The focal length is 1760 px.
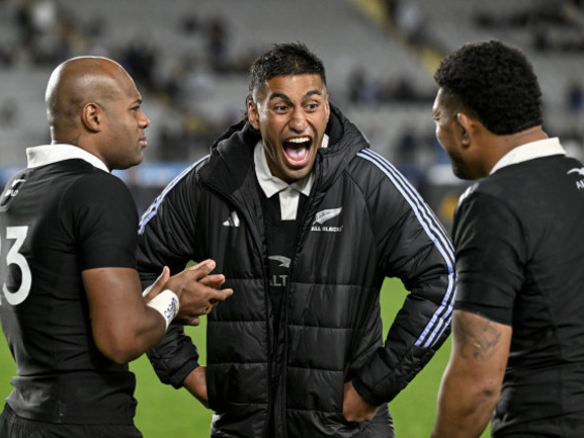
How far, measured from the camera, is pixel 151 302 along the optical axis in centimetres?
616

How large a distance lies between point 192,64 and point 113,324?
48382 millimetres

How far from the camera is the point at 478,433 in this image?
5.55 metres

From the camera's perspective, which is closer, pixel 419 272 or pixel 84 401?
pixel 84 401

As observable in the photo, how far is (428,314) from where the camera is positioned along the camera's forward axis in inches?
280

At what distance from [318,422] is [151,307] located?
1227 mm

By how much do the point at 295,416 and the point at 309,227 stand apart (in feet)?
2.59

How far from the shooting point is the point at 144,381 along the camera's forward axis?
54.7ft

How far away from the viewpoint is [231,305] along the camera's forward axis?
7268 mm

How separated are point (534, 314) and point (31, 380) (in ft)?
5.72

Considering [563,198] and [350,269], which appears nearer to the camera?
[563,198]

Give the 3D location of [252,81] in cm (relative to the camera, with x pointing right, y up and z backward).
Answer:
(-18, 61, -782)

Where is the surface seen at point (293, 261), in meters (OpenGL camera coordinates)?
(0.00, -0.17, -7.18)

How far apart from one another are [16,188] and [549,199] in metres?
1.88

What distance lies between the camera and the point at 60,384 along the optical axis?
584 centimetres

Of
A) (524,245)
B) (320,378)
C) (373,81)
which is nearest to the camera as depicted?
(524,245)

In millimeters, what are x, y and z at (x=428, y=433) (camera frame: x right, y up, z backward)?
(986, -1548, -12724)

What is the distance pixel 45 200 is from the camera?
5828 millimetres

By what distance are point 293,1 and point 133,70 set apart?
41.1ft

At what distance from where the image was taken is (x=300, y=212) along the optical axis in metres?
7.45

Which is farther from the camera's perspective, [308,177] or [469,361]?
[308,177]

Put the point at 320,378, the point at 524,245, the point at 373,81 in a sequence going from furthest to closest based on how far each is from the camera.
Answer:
the point at 373,81 → the point at 320,378 → the point at 524,245

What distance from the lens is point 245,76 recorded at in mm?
54712
